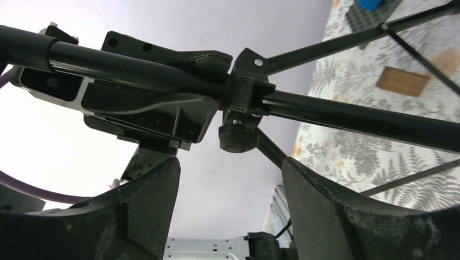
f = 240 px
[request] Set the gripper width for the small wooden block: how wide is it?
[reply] 3.0 cm
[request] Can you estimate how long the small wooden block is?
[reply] 6.4 cm
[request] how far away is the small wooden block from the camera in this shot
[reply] 31.1 cm
